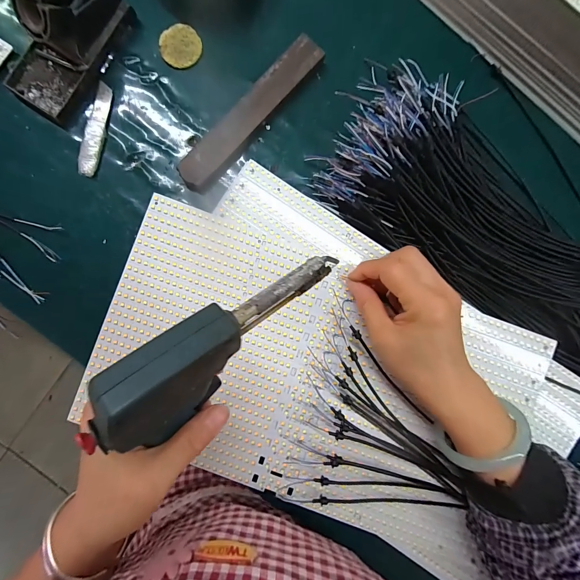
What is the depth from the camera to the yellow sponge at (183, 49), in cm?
33.7
